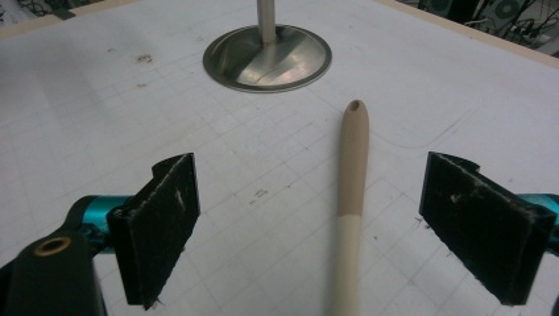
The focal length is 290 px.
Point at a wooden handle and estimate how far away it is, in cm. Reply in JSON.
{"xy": [353, 140], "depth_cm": 21.9}
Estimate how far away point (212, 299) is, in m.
0.162
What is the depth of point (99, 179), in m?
0.220
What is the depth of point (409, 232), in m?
0.187
